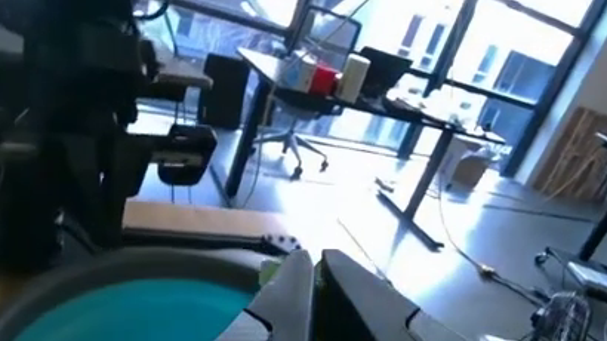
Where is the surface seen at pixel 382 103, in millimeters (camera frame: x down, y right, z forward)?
(-364, 424, 2653)

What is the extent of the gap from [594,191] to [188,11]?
453.0cm

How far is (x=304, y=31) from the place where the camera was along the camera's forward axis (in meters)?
3.747

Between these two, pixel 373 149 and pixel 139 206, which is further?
pixel 373 149

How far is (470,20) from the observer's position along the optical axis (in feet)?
14.237

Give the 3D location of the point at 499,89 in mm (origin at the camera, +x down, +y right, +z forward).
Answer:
(-785, 1903, 4821)

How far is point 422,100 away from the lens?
318.5 cm

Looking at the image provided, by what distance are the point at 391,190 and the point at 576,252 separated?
1580 mm

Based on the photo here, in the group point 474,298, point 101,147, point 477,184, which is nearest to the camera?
point 101,147

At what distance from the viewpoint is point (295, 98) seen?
2380 mm

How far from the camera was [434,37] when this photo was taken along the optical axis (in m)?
4.308

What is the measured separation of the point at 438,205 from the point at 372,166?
0.657 meters

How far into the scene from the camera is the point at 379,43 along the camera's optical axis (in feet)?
13.622

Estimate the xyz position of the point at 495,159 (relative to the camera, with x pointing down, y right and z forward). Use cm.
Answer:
(-11.4, 200.4, 517.5)

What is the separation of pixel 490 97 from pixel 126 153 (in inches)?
194.35

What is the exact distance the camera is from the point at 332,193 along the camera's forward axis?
11.070ft

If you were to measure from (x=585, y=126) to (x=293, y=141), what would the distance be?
3151 mm

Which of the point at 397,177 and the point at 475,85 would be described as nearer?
the point at 397,177

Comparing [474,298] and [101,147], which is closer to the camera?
[101,147]

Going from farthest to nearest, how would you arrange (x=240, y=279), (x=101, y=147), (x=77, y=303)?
(x=101, y=147), (x=240, y=279), (x=77, y=303)

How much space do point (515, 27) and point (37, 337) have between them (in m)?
5.032

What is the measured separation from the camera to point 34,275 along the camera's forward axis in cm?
51.7

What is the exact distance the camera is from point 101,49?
1.032ft
